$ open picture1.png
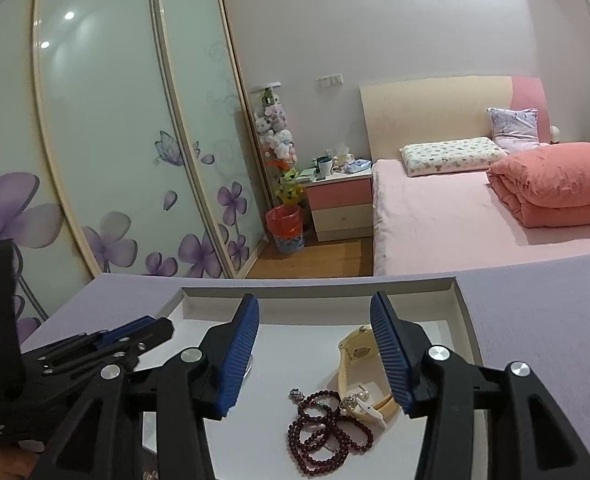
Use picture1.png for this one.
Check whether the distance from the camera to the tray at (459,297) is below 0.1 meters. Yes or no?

no

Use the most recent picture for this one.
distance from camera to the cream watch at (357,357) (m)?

0.22

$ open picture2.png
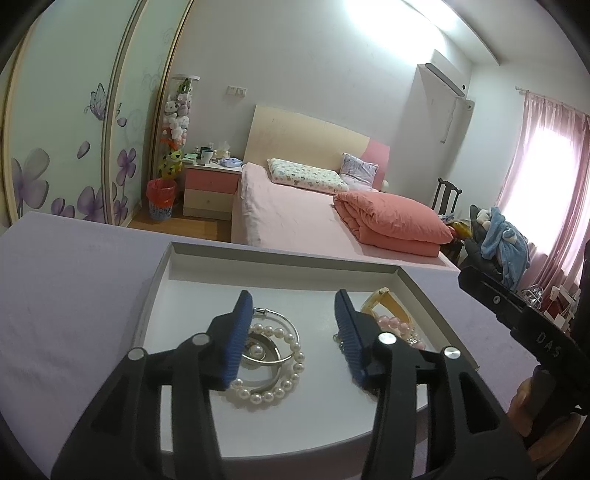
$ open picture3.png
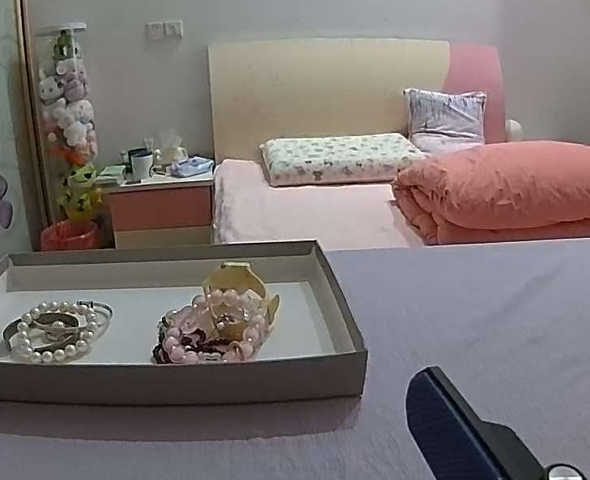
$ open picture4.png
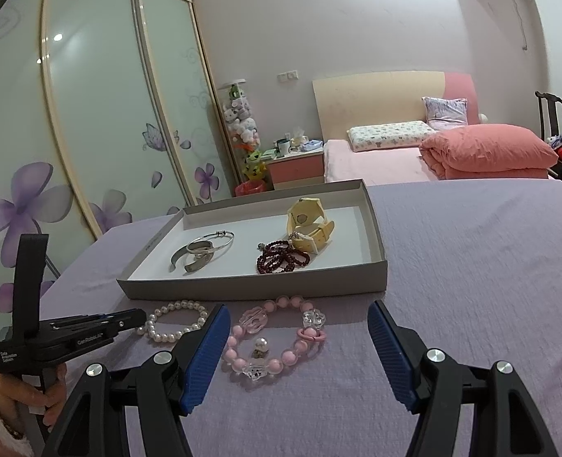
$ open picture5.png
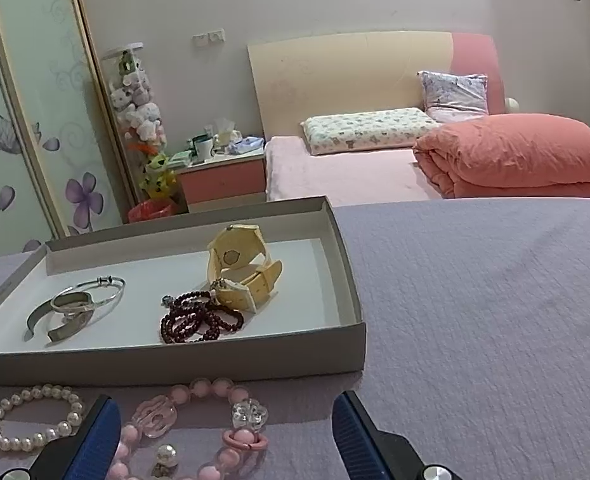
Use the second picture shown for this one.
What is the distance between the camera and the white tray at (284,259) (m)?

0.27

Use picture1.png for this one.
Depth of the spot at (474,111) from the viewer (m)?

1.58

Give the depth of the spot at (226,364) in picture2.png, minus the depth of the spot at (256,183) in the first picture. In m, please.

-2.14

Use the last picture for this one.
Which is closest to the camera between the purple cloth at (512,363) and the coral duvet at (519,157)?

purple cloth

